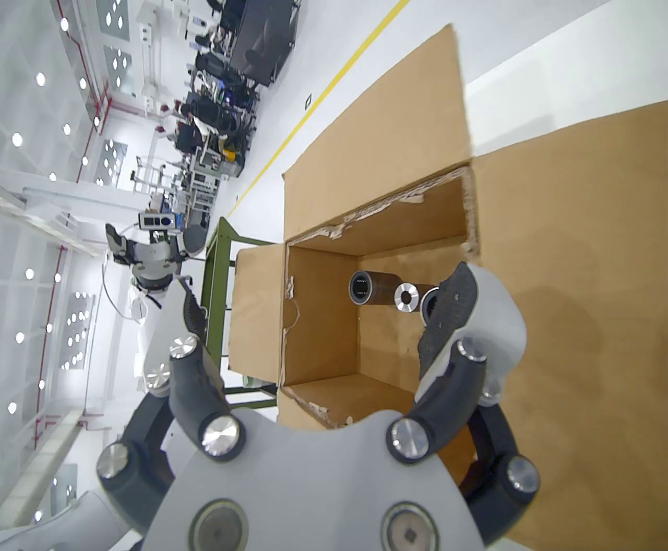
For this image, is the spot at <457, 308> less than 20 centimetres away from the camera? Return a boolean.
true
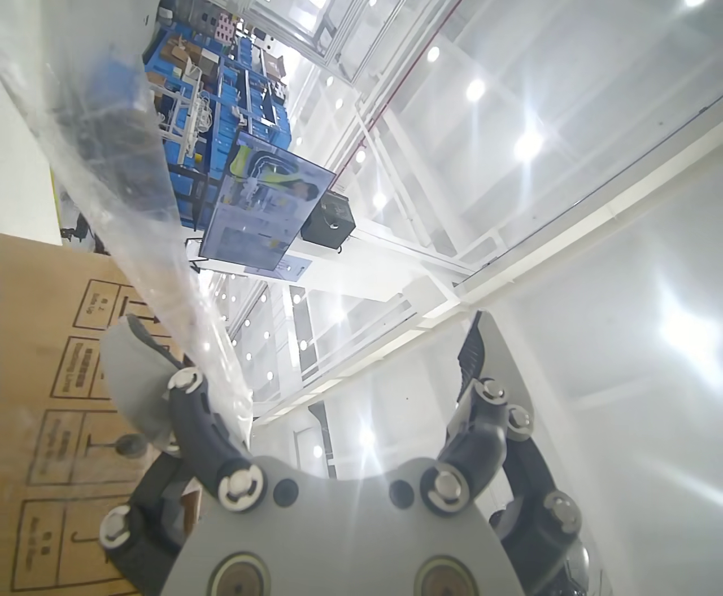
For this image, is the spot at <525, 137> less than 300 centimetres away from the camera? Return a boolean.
false
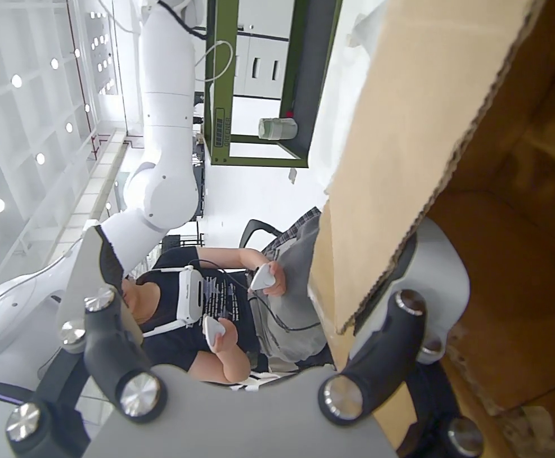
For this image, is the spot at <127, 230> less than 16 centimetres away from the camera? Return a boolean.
false
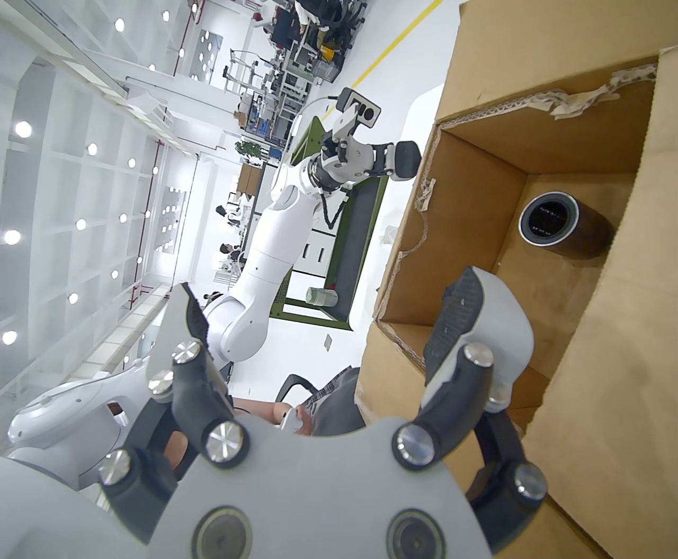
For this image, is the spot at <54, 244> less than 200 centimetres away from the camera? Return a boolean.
false
